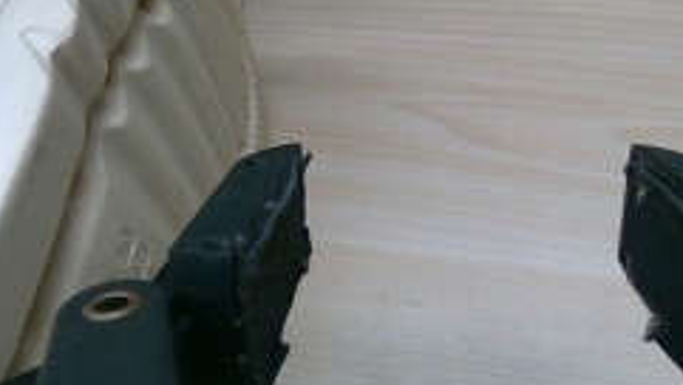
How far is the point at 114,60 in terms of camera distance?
13.5 cm

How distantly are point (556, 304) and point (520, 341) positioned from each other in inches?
0.67

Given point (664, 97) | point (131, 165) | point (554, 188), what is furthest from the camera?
point (664, 97)

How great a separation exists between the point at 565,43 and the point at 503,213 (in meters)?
0.100

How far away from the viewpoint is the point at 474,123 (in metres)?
0.234

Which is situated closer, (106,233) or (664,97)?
(106,233)

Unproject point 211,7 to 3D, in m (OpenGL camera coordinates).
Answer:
(-0.037, 0.053, -0.178)

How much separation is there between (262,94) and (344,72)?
0.036 meters

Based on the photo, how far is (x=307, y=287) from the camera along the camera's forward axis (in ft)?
0.648

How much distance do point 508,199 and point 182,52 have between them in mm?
116

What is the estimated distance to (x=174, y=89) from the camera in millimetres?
153

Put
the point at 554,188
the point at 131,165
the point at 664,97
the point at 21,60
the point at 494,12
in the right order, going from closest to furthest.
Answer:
the point at 21,60 < the point at 131,165 < the point at 554,188 < the point at 664,97 < the point at 494,12

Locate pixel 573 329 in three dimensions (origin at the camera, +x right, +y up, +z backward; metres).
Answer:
(0.068, -0.040, -0.176)

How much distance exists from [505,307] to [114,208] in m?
0.113

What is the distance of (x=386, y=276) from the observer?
0.196 metres

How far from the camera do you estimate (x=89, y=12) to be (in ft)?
0.403

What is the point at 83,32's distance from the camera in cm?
11.9

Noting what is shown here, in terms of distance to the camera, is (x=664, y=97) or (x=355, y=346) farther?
(x=664, y=97)

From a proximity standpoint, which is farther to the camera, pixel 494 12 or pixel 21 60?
pixel 494 12

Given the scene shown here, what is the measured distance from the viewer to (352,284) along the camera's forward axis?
0.642 ft

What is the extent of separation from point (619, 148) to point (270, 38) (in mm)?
161

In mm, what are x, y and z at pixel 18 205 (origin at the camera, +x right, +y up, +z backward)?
(-50, -2, -101)

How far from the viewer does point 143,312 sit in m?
0.067
